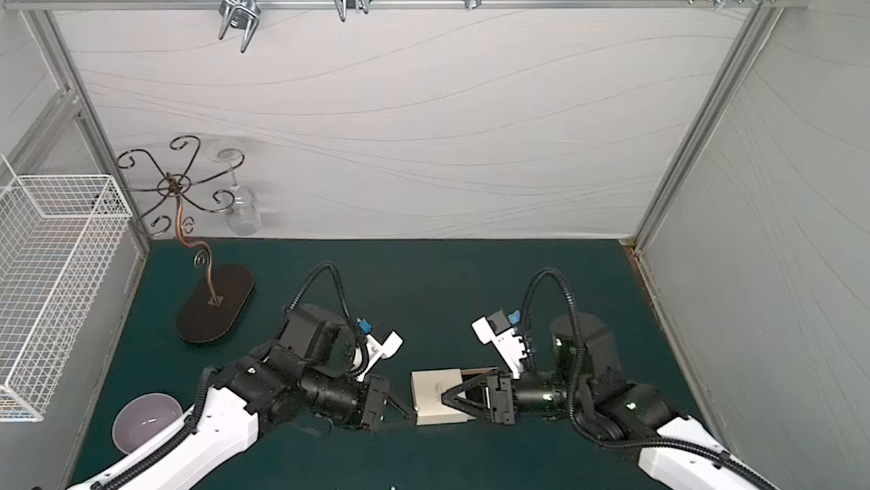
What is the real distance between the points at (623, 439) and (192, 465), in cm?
44.3
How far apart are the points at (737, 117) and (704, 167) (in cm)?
11.9
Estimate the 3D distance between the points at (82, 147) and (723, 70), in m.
1.211
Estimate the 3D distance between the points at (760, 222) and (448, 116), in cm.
57.9
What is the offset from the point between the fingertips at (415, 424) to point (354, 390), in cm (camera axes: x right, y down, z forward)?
-8.2, -5.6, -5.0
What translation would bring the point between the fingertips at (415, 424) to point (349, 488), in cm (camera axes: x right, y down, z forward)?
-9.8, 14.3, 15.0
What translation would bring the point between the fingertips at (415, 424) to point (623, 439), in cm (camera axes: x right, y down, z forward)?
21.1, -2.4, -15.3
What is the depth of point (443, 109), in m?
1.015
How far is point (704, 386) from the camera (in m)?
1.052
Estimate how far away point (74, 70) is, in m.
0.925
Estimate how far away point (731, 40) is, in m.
0.920
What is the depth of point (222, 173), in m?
0.892
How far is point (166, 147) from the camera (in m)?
0.939
